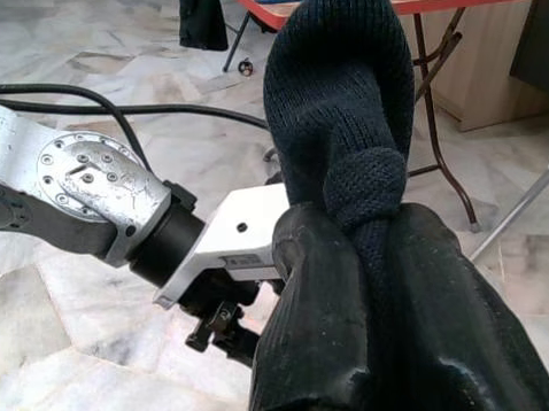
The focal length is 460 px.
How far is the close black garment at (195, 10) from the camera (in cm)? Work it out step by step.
Actual span ≈ 8.0 cm
Edge pixels: (180, 13), (221, 6)
Span in pixels = sqrt((221 - 180)^2 + (13 - 6)^2) = 42 px
Depth = focal length * actual span / span in pixels = 460 * 8.0 / 42 = 87.6 cm
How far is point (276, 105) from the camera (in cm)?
9.6
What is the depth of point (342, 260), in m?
0.07
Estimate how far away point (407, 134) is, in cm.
11.1
